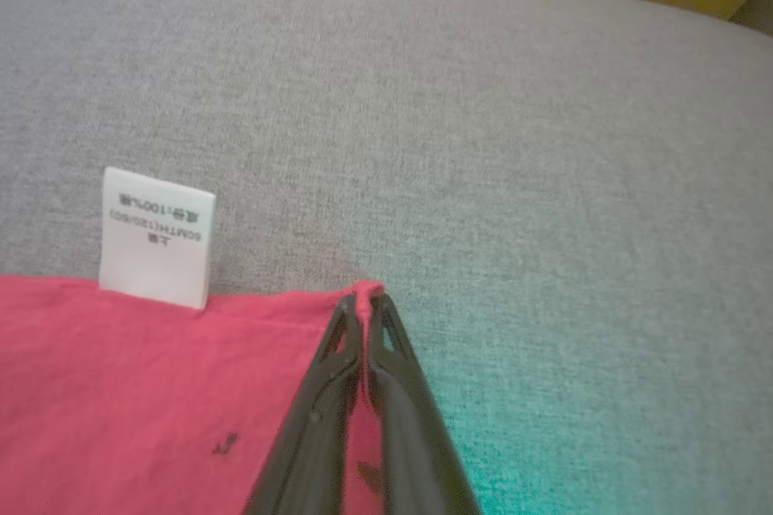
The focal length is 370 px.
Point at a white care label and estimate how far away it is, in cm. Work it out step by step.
Position in the image: (158, 213)
Endpoints: (102, 233), (209, 242)
Size in pixels = sqrt((209 - 102)^2 + (242 - 233)^2) = 107 px
Physical size: about 2.6 cm
Distance = focal length * physical size / size in pixels = 370 * 2.6 / 107 = 9.0 cm
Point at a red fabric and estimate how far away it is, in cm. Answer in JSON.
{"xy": [81, 400], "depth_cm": 8.9}
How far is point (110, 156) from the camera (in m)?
0.121
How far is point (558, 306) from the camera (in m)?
0.113
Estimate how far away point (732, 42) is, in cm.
20.4
